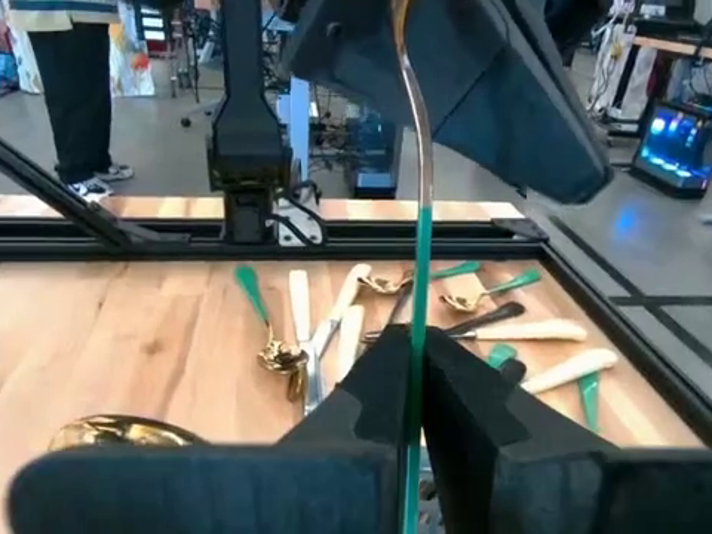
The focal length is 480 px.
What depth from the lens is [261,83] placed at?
47.7 cm

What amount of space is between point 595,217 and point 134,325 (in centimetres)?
271.9

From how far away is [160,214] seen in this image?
64.0 centimetres

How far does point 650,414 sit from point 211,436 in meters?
0.344

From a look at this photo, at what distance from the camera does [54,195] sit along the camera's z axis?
0.500 meters

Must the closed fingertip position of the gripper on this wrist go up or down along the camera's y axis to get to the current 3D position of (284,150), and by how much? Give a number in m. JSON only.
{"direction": "up", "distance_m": 0.140}

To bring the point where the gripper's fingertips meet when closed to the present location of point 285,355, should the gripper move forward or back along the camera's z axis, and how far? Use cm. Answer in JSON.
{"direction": "forward", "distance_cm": 30.0}

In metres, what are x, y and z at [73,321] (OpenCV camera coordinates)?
(-0.257, 0.049, 0.444)

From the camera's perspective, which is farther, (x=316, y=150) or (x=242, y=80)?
(x=316, y=150)

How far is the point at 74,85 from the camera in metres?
2.154

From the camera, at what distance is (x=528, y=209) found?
269.8 centimetres

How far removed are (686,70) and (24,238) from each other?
391.4 cm

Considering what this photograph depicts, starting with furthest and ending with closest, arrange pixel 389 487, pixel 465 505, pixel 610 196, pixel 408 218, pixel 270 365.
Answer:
pixel 610 196, pixel 408 218, pixel 270 365, pixel 465 505, pixel 389 487

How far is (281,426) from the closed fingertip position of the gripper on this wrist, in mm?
276

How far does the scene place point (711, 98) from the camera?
3.045m

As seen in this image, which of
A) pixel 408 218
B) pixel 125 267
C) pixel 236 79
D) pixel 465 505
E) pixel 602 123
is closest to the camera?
pixel 465 505

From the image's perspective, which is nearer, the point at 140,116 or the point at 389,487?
the point at 389,487

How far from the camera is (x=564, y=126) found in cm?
11.0

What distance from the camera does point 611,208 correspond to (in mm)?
2780

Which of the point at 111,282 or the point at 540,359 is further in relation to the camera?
the point at 111,282

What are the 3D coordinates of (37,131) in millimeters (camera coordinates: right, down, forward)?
(-1977, -845, 3028)

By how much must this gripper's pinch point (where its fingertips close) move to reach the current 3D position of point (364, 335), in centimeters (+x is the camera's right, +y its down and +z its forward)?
(-0.6, 4.6, 34.1)

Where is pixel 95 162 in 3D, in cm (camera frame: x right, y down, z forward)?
(-127.9, -51.5, 239.3)

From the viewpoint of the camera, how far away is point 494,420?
64 millimetres

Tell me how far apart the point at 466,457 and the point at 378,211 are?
637mm

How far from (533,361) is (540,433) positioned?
40.6cm

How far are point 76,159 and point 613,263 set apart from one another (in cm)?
258.6
